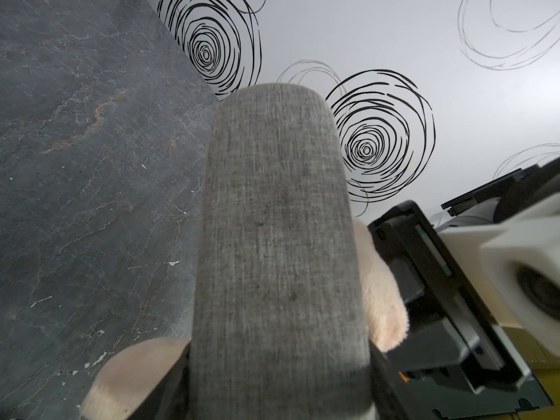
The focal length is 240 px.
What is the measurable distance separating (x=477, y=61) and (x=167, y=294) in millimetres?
718

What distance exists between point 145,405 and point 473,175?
75.7cm

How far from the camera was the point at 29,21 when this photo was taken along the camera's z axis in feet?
1.10

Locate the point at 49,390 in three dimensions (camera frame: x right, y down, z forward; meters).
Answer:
(-0.196, 0.144, 0.201)

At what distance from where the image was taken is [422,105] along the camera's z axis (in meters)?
0.56

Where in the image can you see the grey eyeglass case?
(276, 237)

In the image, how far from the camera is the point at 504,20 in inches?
17.93

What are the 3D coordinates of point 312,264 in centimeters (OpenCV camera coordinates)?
(1.1, 1.7, 7.9)

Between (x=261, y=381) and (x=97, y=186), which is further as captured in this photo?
(x=97, y=186)

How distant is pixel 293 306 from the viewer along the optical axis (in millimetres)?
75

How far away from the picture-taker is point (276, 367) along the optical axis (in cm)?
7.0

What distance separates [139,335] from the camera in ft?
0.88

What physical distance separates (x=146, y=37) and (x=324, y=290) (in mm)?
658

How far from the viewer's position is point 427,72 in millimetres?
526

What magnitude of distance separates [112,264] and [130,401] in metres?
0.22

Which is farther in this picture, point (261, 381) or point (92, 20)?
point (92, 20)

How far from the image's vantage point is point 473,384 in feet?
0.41

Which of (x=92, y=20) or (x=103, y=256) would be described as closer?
(x=103, y=256)

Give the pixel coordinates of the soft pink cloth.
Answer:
(382,301)
